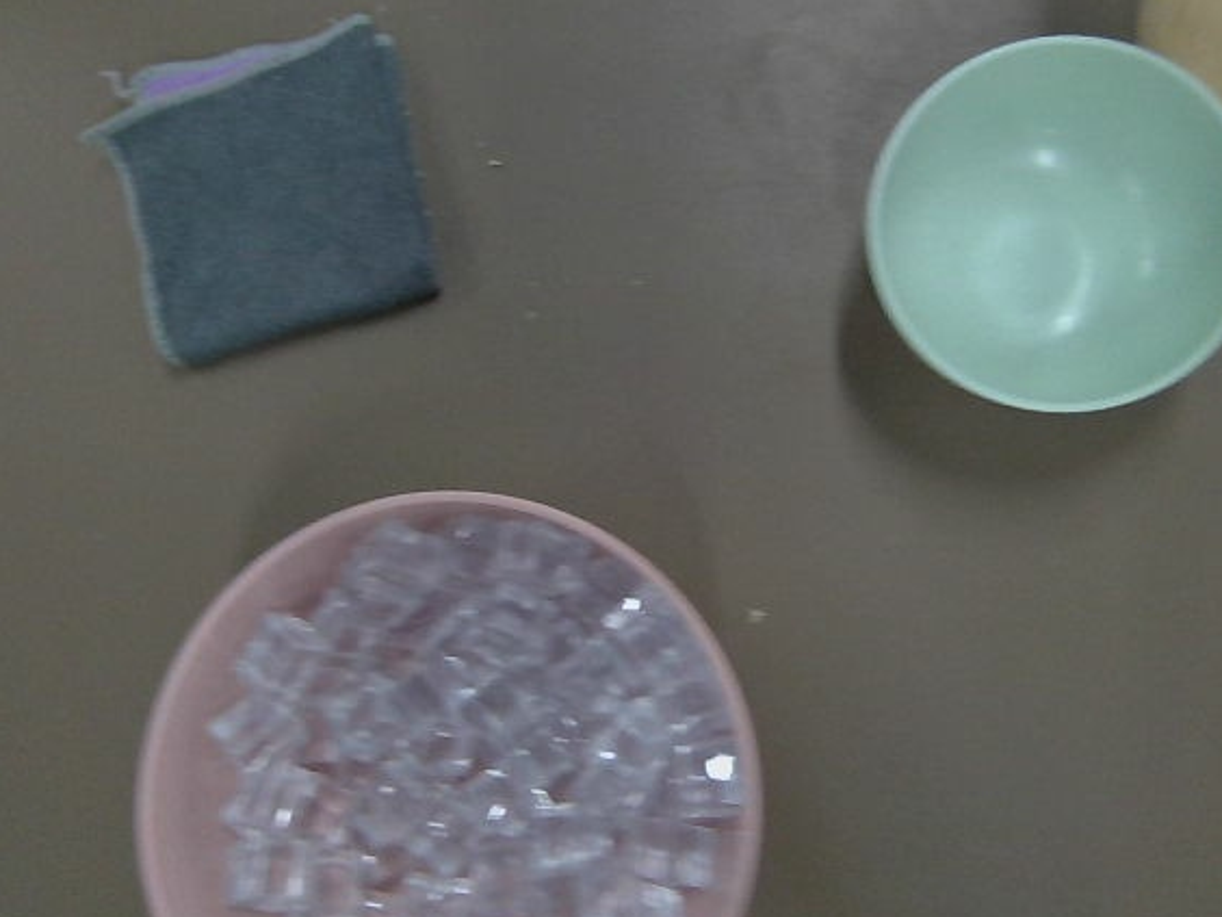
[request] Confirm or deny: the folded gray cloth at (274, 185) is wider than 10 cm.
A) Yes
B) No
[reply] A
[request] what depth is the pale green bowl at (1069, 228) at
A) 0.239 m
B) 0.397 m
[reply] B
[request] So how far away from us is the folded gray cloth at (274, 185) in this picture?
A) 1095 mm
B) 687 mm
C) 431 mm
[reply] C
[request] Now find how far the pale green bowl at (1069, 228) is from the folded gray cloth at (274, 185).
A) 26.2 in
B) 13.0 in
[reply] B
